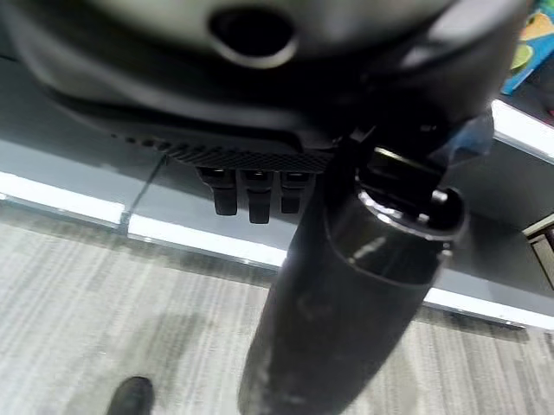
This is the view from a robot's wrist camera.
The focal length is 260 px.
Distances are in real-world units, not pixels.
Prompt: Next, the distance between the point at (321, 231) and the point at (29, 226). No need to be exact.
Response: About 79 cm.

Prompt: What distance separates the point at (212, 400) from the camera? No need to be exact.
Response: About 52 cm.

Prompt: What is the depth value of the point at (333, 373)? No need to be exact.
Response: About 8 cm.

Prompt: What is the distance between the camera and the point at (467, 319)? No need to be exact.
Response: About 79 cm.

Prompt: What's the camera depth reading for the point at (29, 226)? No need to be exact.
Response: About 59 cm.

Prompt: Checking: how far is the point at (321, 231) from my camera right now? No need to be exact.
Response: About 7 cm.

Prompt: Guess how far the point at (16, 277) is from the lens. No need to be exact.
Response: About 52 cm.

Prompt: Tell me the distance from the viewpoint to the point at (189, 264). No need to be exact.
Response: About 64 cm.

